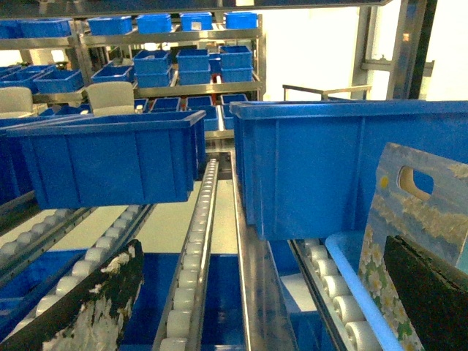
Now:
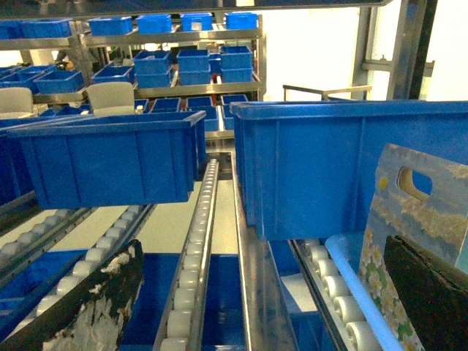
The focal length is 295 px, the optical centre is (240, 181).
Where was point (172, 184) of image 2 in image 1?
[171, 184]
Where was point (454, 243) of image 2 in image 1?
[455, 242]
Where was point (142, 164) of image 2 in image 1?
[141, 164]
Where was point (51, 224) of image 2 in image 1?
[51, 224]
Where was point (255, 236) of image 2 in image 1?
[255, 236]
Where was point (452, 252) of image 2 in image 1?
[453, 252]
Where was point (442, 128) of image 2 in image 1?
[442, 127]
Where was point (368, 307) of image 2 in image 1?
[367, 307]
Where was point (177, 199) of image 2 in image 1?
[176, 199]
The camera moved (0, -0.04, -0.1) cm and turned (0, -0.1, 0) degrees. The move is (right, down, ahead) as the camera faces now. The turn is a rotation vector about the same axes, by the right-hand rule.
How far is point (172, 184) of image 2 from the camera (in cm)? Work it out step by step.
In image 1: (171, 184)
Lens distortion: small
Without the rotation = (171, 184) rotated by (0, 0.1, 0) degrees = (172, 184)
Shift in x = 172 - 172 = 0 px, too small to triangulate
Estimated depth ≈ 60.8 cm
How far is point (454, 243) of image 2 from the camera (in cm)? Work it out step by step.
In image 1: (455, 242)
Lens distortion: small
Without the rotation = (455, 242) rotated by (0, 0.1, 0) degrees = (456, 242)
Shift in x = 456 - 454 = 2 px, too small to triangulate
Estimated depth ≈ 18.4 cm
